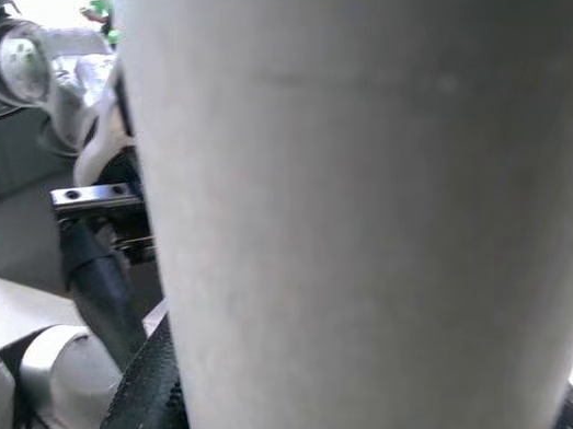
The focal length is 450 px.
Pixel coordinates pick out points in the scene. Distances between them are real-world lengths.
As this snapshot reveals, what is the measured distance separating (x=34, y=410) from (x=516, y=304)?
1.097ft

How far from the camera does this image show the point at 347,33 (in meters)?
0.041

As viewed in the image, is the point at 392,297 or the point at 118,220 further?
the point at 118,220

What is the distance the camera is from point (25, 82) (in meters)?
0.269

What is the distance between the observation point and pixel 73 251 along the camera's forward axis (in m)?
0.167

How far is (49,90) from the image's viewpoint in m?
0.253

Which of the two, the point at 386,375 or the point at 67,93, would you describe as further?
the point at 67,93

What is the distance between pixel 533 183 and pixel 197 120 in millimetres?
35

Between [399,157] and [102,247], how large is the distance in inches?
6.02

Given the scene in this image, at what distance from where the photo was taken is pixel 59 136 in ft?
0.834

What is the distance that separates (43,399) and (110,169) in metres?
0.187

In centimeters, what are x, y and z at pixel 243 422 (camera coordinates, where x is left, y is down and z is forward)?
(0.6, 2.8, 6.0)

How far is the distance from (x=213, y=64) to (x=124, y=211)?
6.29 inches

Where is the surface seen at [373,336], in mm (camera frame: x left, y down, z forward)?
(-10, 14, 50)

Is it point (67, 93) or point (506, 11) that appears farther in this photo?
point (67, 93)

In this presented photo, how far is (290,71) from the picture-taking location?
4.2 cm

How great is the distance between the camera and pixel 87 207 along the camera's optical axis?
0.618 feet

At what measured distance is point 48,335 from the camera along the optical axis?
305 mm

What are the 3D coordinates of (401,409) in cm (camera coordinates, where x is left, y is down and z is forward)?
(-1.4, 2.4, 5.4)

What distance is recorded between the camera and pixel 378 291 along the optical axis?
49 millimetres

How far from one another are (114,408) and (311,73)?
0.174 feet
